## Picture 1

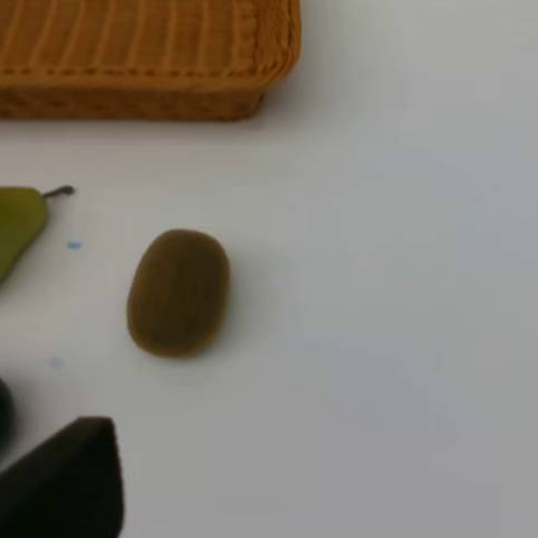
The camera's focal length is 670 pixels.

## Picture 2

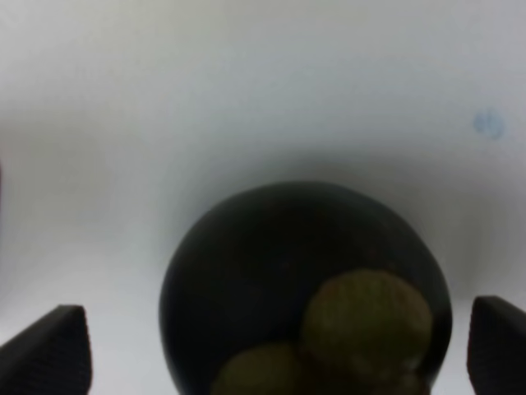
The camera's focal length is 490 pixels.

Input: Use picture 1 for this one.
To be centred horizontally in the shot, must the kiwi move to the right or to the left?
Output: right
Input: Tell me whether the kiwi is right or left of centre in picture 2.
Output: right
